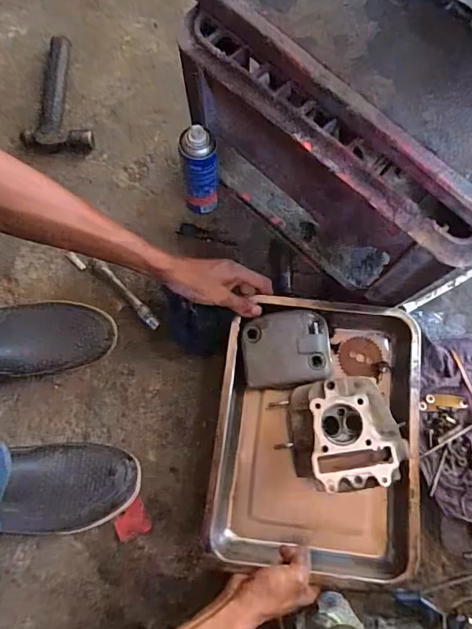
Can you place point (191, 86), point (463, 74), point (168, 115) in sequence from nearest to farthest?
point (463, 74)
point (191, 86)
point (168, 115)

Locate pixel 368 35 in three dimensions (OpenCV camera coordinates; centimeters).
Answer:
(13.9, -29.3, 43.6)

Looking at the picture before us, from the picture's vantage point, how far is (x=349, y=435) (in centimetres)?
51.9

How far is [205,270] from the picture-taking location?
1.898 feet

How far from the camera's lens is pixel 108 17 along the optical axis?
2.572 feet

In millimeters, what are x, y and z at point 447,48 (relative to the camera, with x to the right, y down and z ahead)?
(222, -279, 432)

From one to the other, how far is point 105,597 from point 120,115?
0.73 m

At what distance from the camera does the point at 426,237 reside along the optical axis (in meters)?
0.42

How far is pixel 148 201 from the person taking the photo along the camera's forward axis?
0.71 meters

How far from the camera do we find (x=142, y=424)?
0.66 meters

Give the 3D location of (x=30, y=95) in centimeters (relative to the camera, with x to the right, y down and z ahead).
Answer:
(-34.1, -36.7, 73.6)

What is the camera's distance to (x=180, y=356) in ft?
2.22

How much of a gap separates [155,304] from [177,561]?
0.37 metres

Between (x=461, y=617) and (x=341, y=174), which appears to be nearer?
(x=341, y=174)

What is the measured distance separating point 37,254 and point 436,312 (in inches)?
25.09

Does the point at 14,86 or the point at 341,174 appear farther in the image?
the point at 14,86

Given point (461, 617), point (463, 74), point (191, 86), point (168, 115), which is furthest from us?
point (168, 115)

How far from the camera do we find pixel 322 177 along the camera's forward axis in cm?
47.7

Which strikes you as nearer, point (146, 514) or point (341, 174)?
point (341, 174)

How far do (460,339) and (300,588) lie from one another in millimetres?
424

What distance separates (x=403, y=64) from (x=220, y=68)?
7.52 inches

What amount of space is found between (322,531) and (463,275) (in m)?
0.44

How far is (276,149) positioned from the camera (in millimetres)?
497
